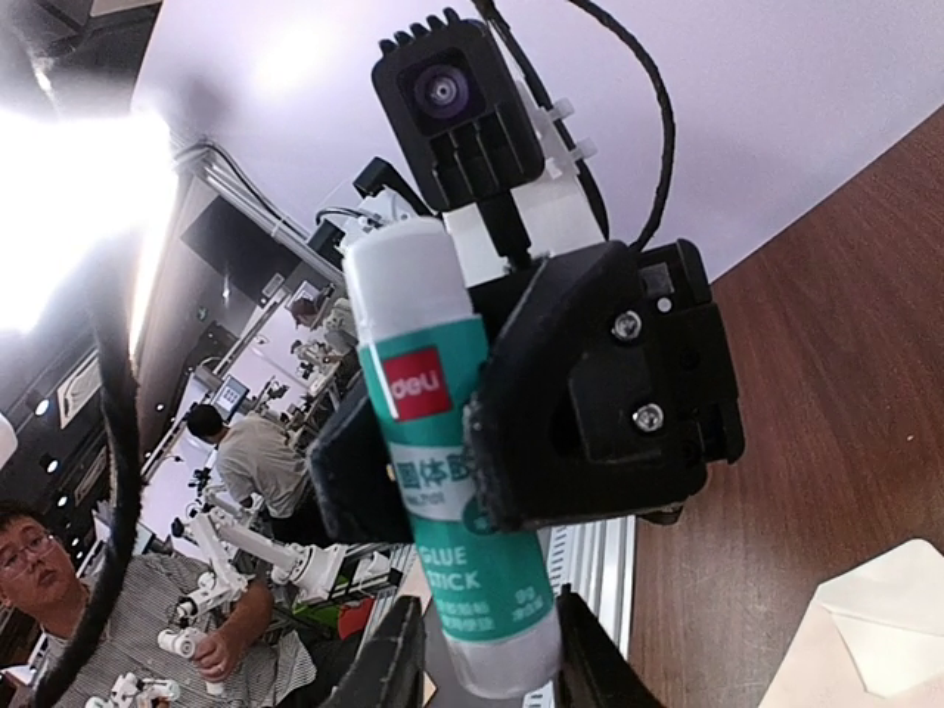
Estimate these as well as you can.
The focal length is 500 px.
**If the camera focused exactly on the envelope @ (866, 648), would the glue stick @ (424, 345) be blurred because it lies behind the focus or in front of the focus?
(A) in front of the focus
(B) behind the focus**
A

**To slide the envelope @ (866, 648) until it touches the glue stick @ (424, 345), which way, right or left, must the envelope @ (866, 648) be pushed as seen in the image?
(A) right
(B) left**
B

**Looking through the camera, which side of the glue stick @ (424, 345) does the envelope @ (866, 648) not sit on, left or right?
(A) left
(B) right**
A

